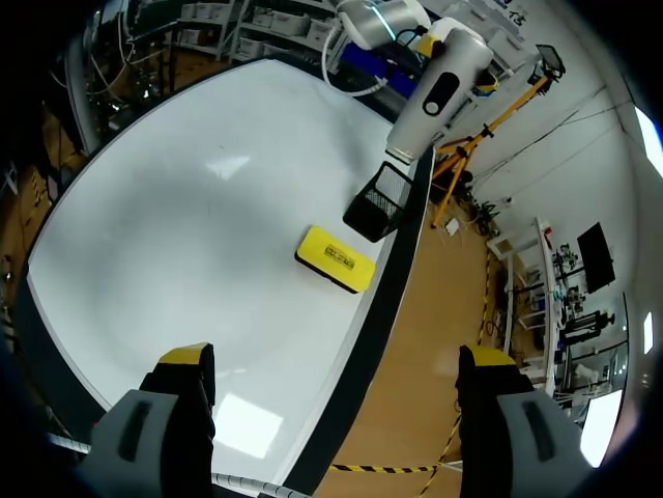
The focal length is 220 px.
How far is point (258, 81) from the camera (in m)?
0.41
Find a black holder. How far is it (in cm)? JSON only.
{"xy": [374, 213], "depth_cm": 38.1}
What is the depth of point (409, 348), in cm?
123.4
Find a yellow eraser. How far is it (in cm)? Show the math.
Position in the image: (323, 253)
Opposite edges: (303, 240), (369, 282)
Apparent size = √((369 - 303)² + (282 - 240)²) = 78 px
Actual size ≈ 10.8 cm
Depth = focal length · actual size / apparent size = 220 · 10.8 / 78 = 30.5 cm
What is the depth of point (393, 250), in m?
0.38
